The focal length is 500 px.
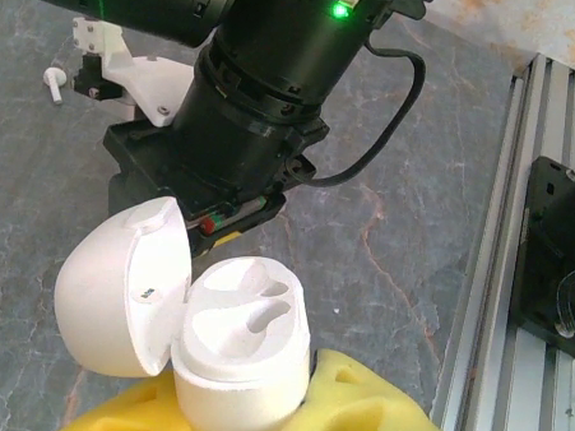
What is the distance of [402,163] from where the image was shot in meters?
0.443

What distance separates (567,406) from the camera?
349 mm

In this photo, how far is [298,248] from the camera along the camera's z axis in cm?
35.4

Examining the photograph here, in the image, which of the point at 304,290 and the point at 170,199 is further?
the point at 304,290

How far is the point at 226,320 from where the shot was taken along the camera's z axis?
0.079m

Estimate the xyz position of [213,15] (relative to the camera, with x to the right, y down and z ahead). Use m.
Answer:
(-0.025, -0.068, 0.167)

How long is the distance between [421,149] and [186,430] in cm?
42.7

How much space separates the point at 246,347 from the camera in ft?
0.253

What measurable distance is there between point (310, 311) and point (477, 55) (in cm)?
42.1

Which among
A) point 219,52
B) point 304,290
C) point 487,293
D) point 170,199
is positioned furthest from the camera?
point 487,293

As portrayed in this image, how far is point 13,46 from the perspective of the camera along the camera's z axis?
0.381 meters

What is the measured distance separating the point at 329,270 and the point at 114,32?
205 mm

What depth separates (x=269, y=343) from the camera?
7.3 centimetres

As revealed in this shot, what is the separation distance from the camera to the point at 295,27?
0.593 feet

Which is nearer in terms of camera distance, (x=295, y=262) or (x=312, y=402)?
(x=312, y=402)

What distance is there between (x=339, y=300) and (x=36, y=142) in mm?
237

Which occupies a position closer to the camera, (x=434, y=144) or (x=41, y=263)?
(x=41, y=263)

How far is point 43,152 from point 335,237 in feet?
0.708

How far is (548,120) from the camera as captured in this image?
0.561 m

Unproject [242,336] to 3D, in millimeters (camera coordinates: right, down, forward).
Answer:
(-7, 19, 79)

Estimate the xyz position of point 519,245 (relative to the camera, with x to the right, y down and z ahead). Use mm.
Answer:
(186, 24, 425)

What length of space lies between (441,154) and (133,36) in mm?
298

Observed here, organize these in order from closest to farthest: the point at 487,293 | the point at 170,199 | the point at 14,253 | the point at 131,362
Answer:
1. the point at 131,362
2. the point at 170,199
3. the point at 14,253
4. the point at 487,293
